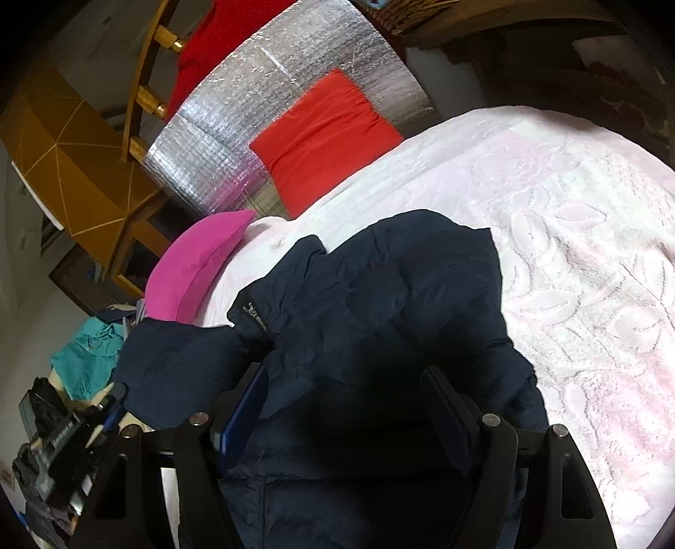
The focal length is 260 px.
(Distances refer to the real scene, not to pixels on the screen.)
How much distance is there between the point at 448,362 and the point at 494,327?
1.43 inches

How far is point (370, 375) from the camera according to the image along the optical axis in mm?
186

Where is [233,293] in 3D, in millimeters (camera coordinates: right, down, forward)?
(-250, -5, 558)

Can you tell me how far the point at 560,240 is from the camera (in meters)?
0.164

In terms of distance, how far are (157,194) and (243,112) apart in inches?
20.34

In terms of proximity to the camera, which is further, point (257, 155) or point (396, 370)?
point (257, 155)

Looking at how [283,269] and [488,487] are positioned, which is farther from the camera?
[283,269]

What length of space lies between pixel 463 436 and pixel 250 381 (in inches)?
3.20

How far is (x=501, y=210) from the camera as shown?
0.230m

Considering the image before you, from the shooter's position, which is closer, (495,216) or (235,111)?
(495,216)

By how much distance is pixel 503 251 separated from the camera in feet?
0.667

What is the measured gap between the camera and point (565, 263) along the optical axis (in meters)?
0.154

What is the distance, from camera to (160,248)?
83.9 cm

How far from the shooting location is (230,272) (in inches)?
23.22

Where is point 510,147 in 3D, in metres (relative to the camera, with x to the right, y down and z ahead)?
(0.245, -0.217, 0.275)

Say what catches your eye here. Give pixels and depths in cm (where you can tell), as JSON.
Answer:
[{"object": "pale pink bedspread", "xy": [570, 237]}, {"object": "dark navy puffer jacket", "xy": [380, 304], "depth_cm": 21.6}, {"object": "sleeve", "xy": [177, 359]}]

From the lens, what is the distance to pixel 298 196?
694 millimetres

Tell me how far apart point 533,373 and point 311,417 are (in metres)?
0.160
